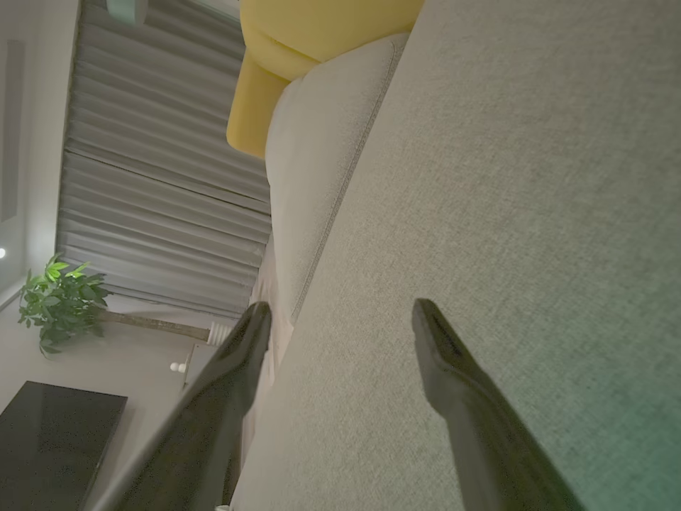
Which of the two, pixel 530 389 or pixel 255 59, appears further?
pixel 255 59

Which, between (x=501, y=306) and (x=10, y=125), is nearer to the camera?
(x=501, y=306)

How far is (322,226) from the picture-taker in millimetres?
629

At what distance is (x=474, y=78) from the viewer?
0.733 feet

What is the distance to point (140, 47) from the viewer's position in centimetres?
307.1

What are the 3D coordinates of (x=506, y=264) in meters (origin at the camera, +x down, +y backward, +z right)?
(0.004, -0.155, 0.074)

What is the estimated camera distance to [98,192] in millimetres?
3411

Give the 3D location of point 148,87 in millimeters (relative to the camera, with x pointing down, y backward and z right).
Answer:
(-1496, -3187, -1713)

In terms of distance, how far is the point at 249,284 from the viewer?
403.6cm

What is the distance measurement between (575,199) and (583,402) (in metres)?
0.07

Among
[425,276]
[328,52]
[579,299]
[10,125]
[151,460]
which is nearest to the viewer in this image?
[151,460]

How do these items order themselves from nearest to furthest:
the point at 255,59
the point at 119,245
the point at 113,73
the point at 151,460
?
the point at 151,460
the point at 255,59
the point at 113,73
the point at 119,245

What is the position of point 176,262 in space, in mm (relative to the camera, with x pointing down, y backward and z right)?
(76, -3803, -1787)

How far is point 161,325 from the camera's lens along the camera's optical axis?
3.31 m

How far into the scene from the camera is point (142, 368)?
301.5 centimetres

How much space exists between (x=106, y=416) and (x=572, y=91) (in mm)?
3139

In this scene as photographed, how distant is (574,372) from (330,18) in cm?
89.2

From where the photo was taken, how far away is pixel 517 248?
153 mm

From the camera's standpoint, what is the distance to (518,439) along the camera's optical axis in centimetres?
6.6

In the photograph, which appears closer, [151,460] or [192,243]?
[151,460]

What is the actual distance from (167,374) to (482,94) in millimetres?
3493

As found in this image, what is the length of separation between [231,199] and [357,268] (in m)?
3.61

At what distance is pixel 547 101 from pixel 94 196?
4.14 m
